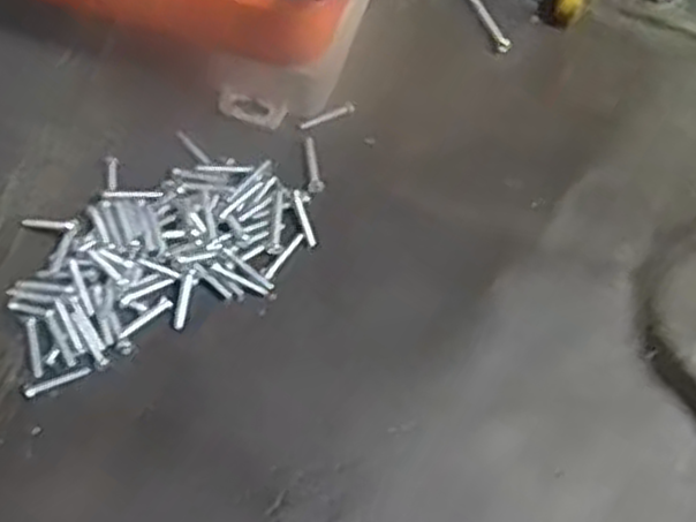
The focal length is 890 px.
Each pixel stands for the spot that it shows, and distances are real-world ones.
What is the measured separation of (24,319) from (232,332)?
0.247 feet

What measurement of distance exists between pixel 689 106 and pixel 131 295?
231 mm

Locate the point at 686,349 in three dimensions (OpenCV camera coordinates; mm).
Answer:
(120, 32, 329)

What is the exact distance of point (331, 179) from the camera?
345mm

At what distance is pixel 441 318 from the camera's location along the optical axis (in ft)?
1.07

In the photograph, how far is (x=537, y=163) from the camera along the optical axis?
1.163 ft

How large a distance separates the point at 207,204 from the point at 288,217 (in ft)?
0.10

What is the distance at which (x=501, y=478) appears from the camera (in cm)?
31.0

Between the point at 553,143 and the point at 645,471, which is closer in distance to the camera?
the point at 645,471

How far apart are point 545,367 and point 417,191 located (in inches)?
3.17

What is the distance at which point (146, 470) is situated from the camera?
0.31 metres

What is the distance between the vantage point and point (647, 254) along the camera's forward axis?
0.34 meters

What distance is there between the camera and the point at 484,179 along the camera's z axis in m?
0.35

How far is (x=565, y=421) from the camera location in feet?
1.04

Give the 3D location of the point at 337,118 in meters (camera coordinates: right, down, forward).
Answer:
(-0.005, -0.057, 0.355)

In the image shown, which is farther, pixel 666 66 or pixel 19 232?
pixel 666 66

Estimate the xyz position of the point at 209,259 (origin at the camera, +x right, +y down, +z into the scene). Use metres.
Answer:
(-0.051, 0.000, 0.326)

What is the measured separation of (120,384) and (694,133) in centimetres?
24.1

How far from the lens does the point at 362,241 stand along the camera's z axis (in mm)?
336

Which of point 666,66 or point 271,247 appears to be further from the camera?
point 666,66

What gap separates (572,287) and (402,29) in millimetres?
128
